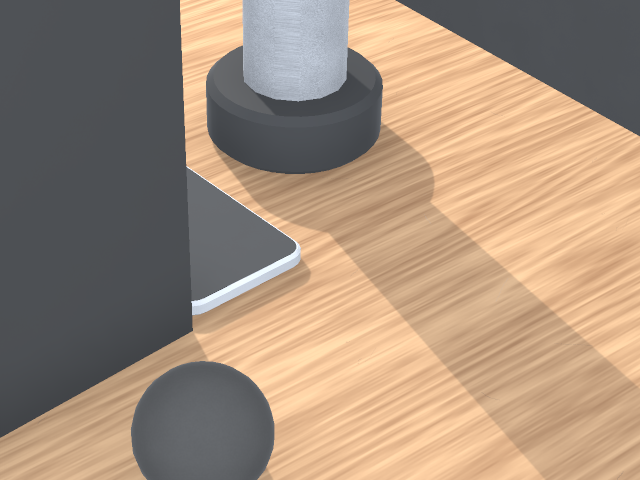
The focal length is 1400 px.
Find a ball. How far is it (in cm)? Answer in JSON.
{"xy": [202, 425], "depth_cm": 51.3}
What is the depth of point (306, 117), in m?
0.717
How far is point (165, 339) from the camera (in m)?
0.621
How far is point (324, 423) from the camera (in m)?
0.585
